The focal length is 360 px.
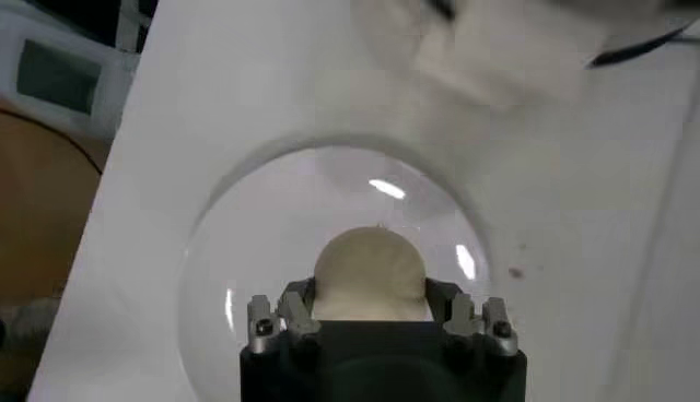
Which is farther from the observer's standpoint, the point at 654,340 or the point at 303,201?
the point at 654,340

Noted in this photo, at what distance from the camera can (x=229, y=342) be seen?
0.36 metres

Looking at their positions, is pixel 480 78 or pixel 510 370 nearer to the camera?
pixel 510 370

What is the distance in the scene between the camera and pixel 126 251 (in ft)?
1.16

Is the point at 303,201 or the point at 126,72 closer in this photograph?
the point at 303,201

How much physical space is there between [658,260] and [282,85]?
1.555 feet

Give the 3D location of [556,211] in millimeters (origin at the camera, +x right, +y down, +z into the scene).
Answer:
(230, 10, 405)

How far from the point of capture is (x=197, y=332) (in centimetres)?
35.1

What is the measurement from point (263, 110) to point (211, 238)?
138mm

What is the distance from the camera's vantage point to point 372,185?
0.36 meters

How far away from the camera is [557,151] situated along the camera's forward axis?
15.86 inches

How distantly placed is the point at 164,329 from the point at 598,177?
502 millimetres

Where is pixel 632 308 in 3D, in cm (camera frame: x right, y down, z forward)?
(32.8, 12.5, 41.8)

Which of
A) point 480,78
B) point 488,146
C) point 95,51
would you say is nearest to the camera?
point 480,78

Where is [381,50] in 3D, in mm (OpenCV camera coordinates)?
(29, -160, 377)

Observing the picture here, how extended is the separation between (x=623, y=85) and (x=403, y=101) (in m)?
0.26

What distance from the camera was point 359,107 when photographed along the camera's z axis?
37.6 centimetres

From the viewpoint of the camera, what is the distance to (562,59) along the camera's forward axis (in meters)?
0.20

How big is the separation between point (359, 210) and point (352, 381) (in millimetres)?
250

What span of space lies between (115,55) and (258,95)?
67.5cm

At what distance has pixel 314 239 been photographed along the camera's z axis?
0.37 m

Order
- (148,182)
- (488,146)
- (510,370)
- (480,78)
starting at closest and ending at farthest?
1. (510,370)
2. (480,78)
3. (148,182)
4. (488,146)

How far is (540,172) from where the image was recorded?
1.316 feet
